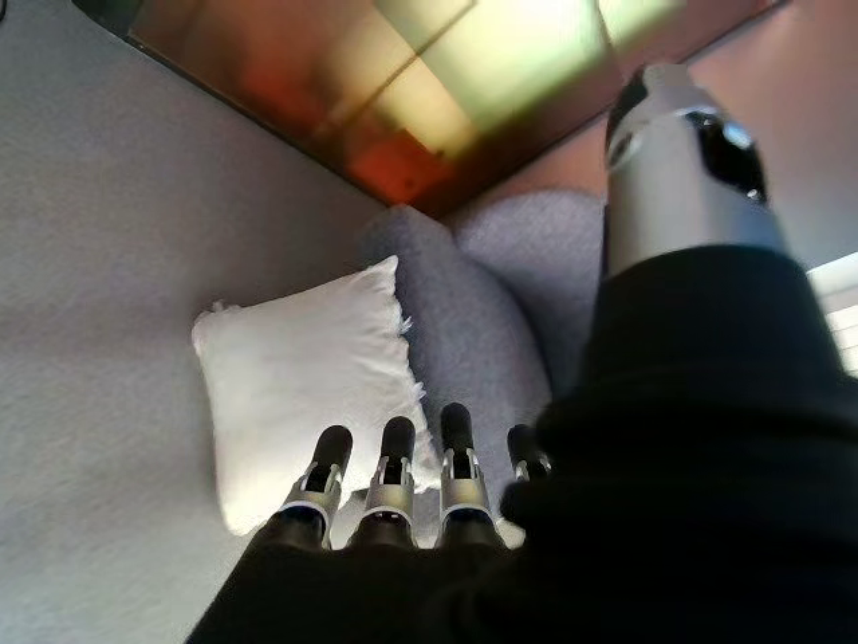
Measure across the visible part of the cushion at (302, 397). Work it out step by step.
Physical span ~ 33.6 cm
Opposite edges: (212, 416), (411, 376)
Span in pixels = sqrt((411 - 212)**2 + (416 - 376)**2) = 203 px
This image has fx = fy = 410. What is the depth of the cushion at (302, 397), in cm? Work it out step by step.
Distance = focal length * physical span / span in pixels = 410 * 33.6 / 203 = 67.9 cm
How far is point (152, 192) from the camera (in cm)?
81.2
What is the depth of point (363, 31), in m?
1.009
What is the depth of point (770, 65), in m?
1.147
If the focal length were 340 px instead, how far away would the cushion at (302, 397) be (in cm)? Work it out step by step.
Distance = focal length * physical span / span in pixels = 340 * 33.6 / 203 = 56.3 cm
